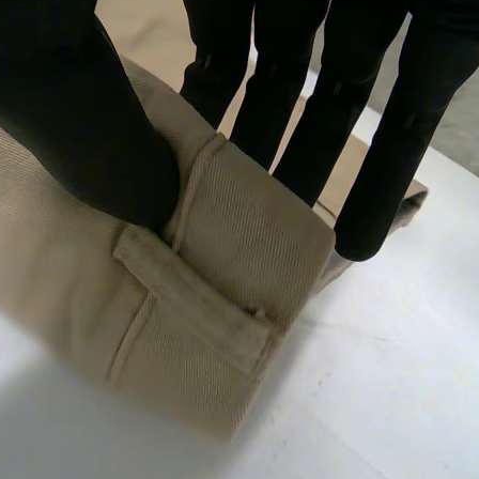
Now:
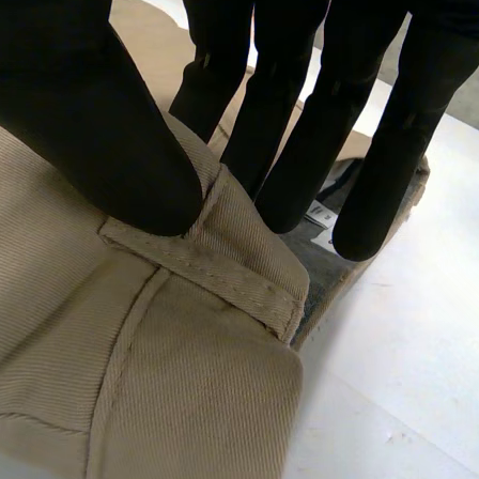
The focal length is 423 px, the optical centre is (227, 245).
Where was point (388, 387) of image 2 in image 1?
[385, 450]
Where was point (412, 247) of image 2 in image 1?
[412, 301]
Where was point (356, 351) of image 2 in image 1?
[356, 410]
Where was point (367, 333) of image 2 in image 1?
[367, 391]
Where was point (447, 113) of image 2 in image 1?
[448, 157]
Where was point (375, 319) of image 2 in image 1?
[375, 376]
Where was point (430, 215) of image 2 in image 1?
[430, 267]
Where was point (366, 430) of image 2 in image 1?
out of view
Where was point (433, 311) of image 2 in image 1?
[430, 370]
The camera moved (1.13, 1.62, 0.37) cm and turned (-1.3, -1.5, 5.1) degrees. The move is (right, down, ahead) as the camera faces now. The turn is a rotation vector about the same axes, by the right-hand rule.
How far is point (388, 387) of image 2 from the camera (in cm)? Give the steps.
Match in image 1: (385, 450)
Lens distortion: small
With the camera's turn undone = (385, 450) rotated by (1.3, 1.5, -5.1) degrees = (413, 425)
Parallax in y = 425 - 387 = 38 px
Pixels from centre = 425 - 245 = 180 px
Depth = (focal length * move down - pixels from centre * move ahead) / parallax = (423 * 1.62 - 180 * 0.37) / 38 = (685.26 - 66.6) / 38 = 618.66 / 38 = 16.3 cm
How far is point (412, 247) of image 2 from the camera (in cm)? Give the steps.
Match in image 1: (412, 301)
Lens distortion: small
With the camera's turn undone = (412, 301) rotated by (1.3, 1.5, -5.1) degrees = (429, 275)
Parallax in y = 275 - 247 = 28 px
Pixels from centre = 275 - 245 = 30 px
Depth = (focal length * move down - pixels from centre * move ahead) / parallax = (423 * 1.62 - 30 * 0.37) / 28 = (685.26 - 11.1) / 28 = 674.16 / 28 = 24.1 cm
